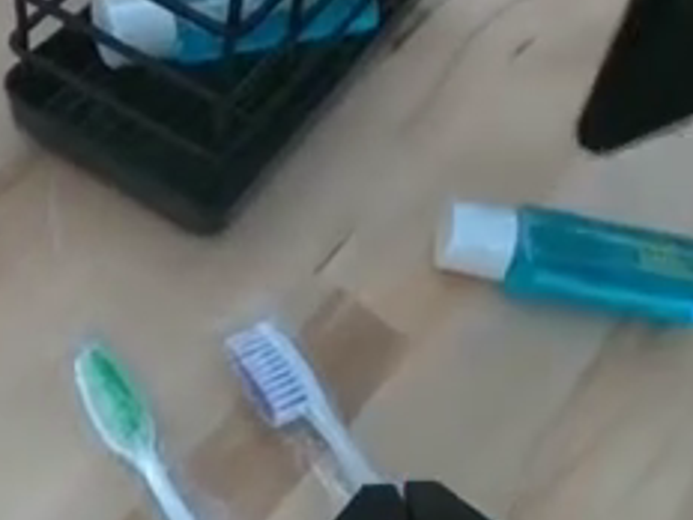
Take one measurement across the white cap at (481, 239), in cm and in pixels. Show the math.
Physical size ~ 2.4 cm
Edge pixels: (437, 230), (516, 247)
Apparent size = sqrt((516 - 437)**2 + (247 - 230)**2) = 81 px
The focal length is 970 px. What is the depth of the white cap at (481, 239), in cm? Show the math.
Distance = focal length * physical size / apparent size = 970 * 2.4 / 81 = 28.7 cm
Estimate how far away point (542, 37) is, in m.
0.369
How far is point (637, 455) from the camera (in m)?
0.283
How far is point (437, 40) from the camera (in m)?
0.357
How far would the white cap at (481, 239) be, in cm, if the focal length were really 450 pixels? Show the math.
Distance = focal length * physical size / apparent size = 450 * 2.4 / 81 = 13.3 cm
